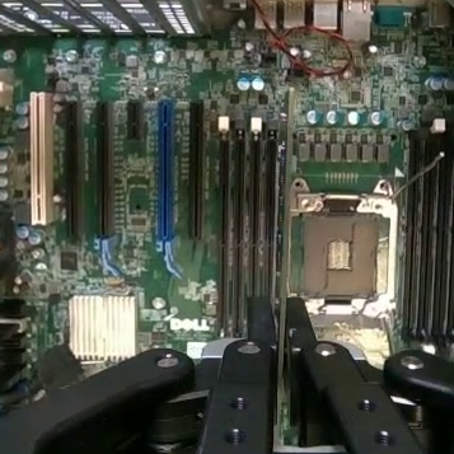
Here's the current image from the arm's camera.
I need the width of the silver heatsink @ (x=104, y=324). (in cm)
4.5 cm

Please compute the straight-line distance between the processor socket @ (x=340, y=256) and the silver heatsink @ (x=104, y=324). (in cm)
16.5 cm

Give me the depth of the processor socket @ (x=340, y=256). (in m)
0.335 m

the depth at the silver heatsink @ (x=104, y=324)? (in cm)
33.7 cm

